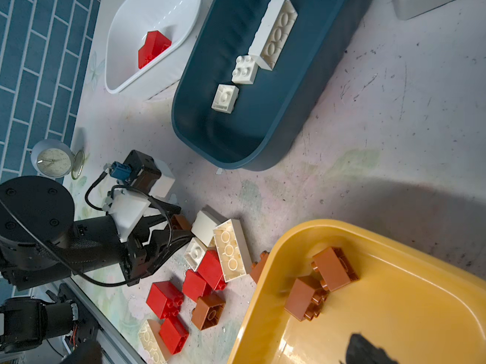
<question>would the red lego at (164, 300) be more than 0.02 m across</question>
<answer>Yes.</answer>
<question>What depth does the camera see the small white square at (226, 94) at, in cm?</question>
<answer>34 cm.</answer>
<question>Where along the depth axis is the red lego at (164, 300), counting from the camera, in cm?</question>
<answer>35 cm.</answer>
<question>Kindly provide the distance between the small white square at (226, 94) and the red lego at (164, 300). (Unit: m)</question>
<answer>0.28 m.</answer>
